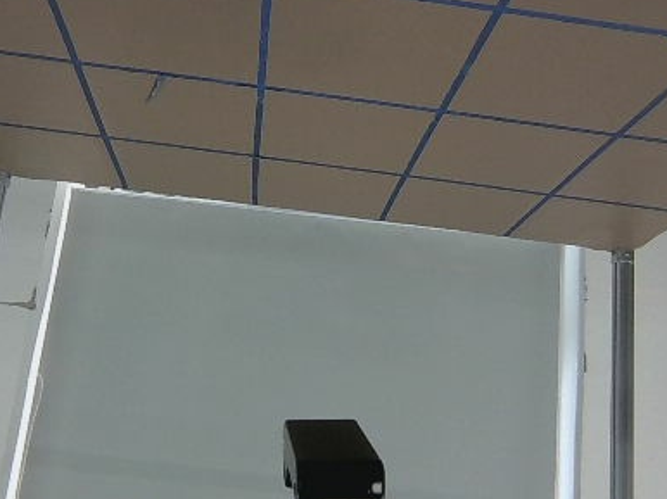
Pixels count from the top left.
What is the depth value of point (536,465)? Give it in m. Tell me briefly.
Around 2.33 m.
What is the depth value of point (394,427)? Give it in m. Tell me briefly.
Around 2.32 m.
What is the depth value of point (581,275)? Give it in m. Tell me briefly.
Around 2.44 m.
